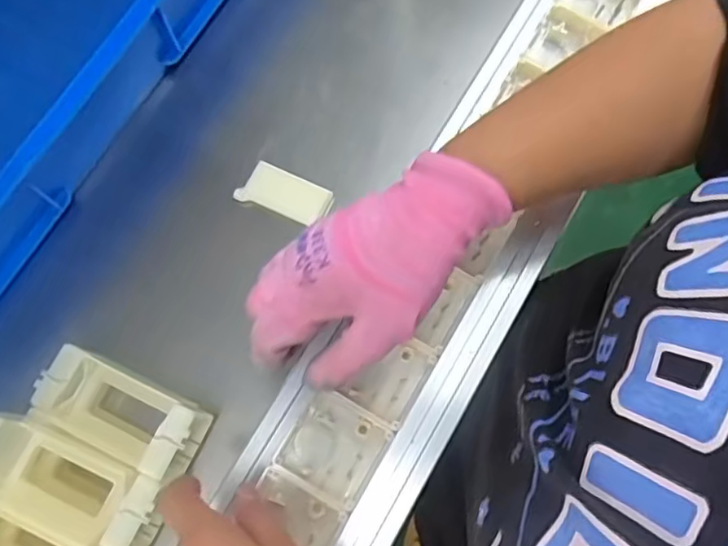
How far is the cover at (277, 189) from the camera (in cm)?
53.3
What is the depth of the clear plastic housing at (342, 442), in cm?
35.2
